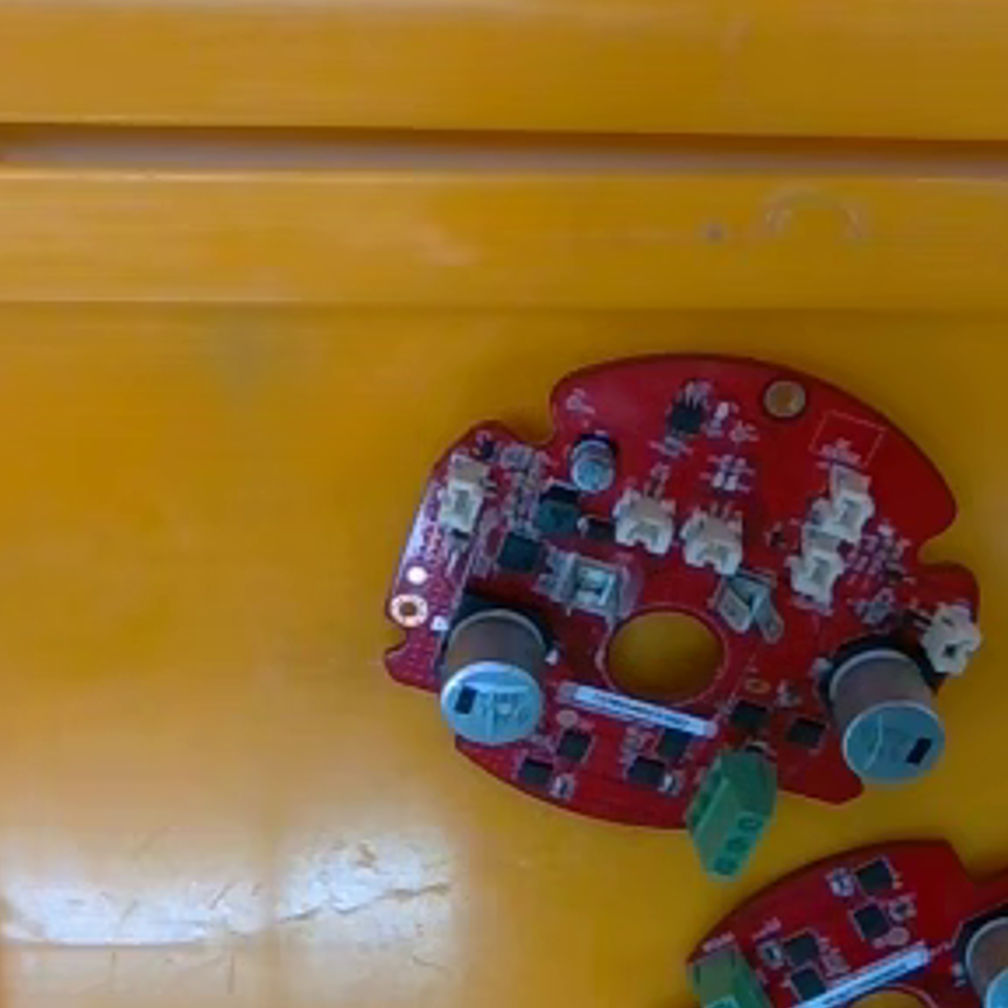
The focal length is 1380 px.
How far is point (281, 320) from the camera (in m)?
0.212
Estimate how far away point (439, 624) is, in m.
0.224
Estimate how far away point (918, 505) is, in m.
0.216
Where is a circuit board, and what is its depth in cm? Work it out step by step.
Location: (792, 526)
Edges: (393, 591), (974, 591)
Apparent size = 974 - 393 = 581 px
Physical size: about 9.5 cm
Depth = focal length * physical size / apparent size = 1380 * 9.5 / 581 = 22.6 cm
